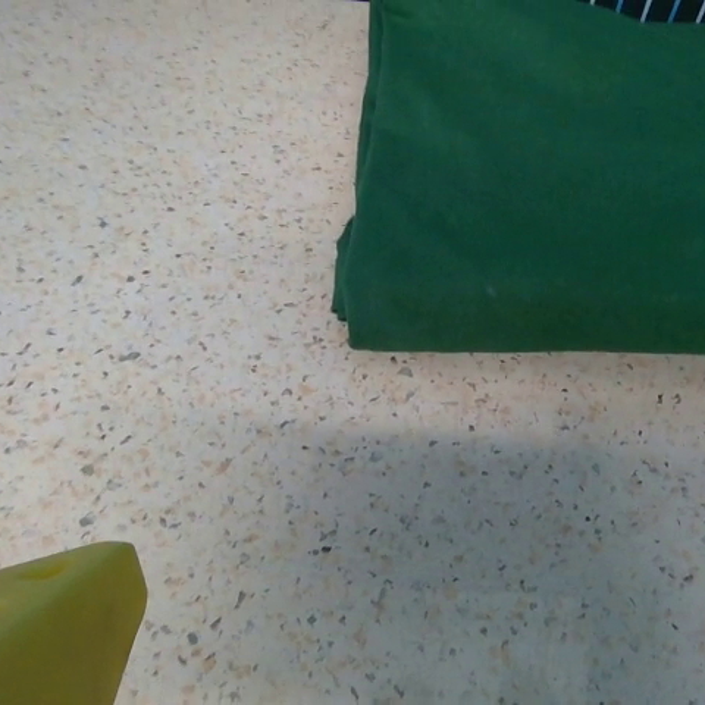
fingertip-to-green cloth near (586, 176) lateral offset (millimetres; positive means left) = -64
vertical aim offset for the green cloth near (586, 176), gripper frame (millimetres; count up as positive) = 37
the green cloth near (586, 176) depth along approach from the gripper tips (millimetres) = 165
